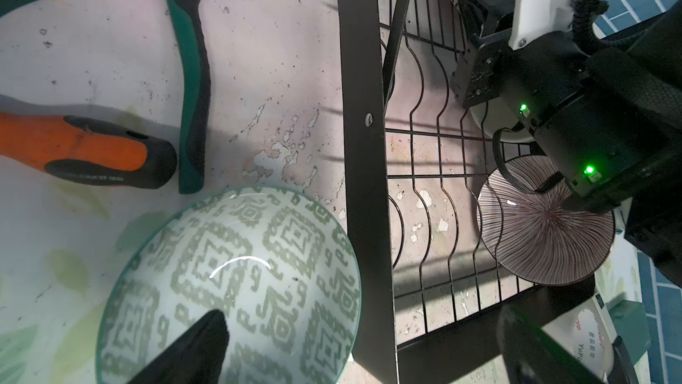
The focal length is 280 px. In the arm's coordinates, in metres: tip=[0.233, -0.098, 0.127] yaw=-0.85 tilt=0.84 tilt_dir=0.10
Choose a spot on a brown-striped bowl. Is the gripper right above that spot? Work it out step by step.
Brown-striped bowl: at (543, 232)
Where the gripper would land: (268, 269)
Gap right in the image ≈ 0.278 m
Gap up in the image ≈ 0.014 m
Image right, in the arm's axes = (cos(yaw), sin(yaw)) = (cos(-0.85), sin(-0.85)) = (0.660, -0.751)
Image up, in the arm's axes = (-sin(yaw), cos(yaw)) = (0.751, 0.660)
Move = gap right × image right + gap up × image up = 0.278 × (0.660, -0.751) + 0.014 × (0.751, 0.660) = (0.194, -0.200) m
New position = tip + move = (0.233, -0.098) + (0.194, -0.200) = (0.427, -0.298) m
Length of the move = √(0.194² + (-0.200)²) = 0.279 m
Lined up (within 0.02 m)? 0.279 ≥ 0.02, so no
